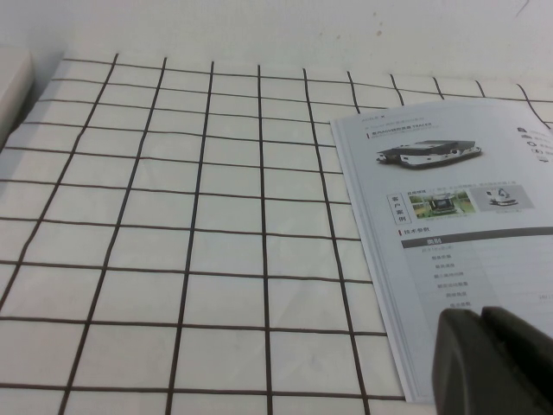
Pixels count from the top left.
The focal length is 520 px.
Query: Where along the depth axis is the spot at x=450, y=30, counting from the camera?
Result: ~0.569 meters
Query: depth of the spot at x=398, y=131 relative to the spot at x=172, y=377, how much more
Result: ~0.213 meters
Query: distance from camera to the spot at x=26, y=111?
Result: ~0.526 meters
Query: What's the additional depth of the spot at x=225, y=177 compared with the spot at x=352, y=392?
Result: ~0.138 meters
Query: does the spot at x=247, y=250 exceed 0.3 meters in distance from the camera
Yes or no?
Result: yes
